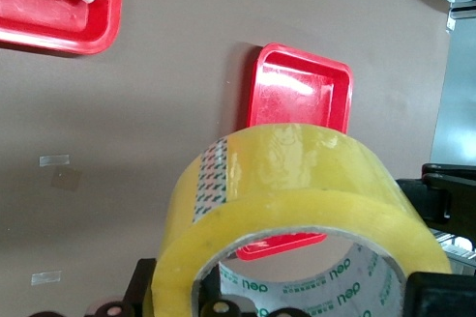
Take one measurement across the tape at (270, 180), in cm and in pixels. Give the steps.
Real span ≈ 9.1 cm
Edge pixels: (162, 241), (439, 247)
Span in pixels = √((439 - 162)² + (247 - 241)²) = 277 px
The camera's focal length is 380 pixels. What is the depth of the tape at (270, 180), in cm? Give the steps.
Distance from the camera = focal length × real span / span in pixels = 380 × 9.1 / 277 = 12.5 cm
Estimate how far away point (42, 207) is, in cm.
40.0
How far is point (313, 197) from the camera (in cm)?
11.4
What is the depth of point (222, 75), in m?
0.538
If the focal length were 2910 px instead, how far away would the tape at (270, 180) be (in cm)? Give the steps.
Distance from the camera = focal length × real span / span in pixels = 2910 × 9.1 / 277 = 95.6 cm
